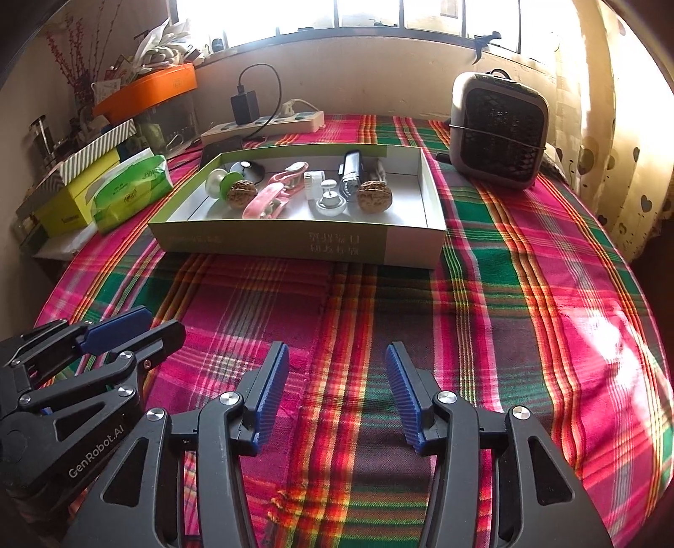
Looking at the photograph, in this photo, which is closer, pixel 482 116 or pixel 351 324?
pixel 351 324

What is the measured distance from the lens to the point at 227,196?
8.95 inches

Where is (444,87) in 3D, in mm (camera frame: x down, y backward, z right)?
(-427, -412, 239)

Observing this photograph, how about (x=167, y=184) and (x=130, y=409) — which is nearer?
(x=130, y=409)

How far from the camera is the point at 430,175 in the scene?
7.59 inches

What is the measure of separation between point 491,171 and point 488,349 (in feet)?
0.72

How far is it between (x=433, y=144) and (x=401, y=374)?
1.250 ft

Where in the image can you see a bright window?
(337, 17)

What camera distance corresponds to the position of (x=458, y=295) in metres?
0.16

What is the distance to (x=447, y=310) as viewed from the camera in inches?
5.91

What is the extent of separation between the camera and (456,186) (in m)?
0.25

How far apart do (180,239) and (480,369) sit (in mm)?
240

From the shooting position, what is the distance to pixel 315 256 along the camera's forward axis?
0.18m

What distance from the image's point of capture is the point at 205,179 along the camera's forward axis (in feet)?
0.84

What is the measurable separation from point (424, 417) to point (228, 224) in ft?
0.55

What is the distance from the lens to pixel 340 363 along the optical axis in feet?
0.44

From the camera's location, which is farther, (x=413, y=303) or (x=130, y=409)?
(x=413, y=303)

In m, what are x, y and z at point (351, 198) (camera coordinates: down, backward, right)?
(-0.072, -0.214, 0.014)
